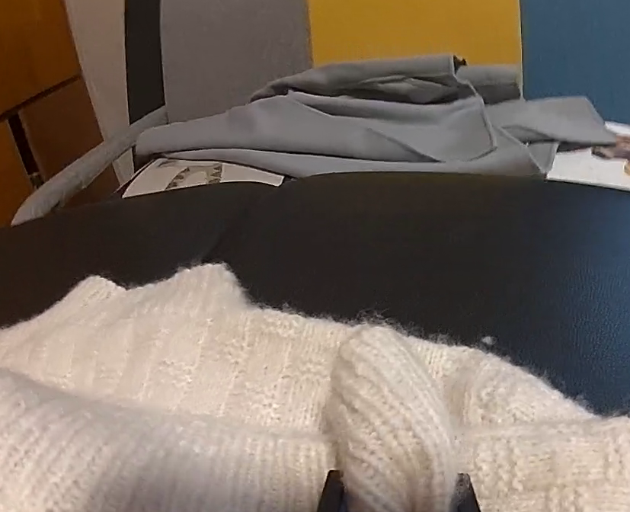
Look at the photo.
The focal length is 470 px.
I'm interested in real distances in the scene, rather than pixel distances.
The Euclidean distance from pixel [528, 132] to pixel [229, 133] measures 0.459 metres.
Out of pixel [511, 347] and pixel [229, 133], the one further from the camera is pixel [229, 133].
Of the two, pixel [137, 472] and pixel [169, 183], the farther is pixel [169, 183].
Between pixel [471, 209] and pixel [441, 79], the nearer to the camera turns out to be pixel [471, 209].
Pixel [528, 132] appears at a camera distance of 0.553 metres.
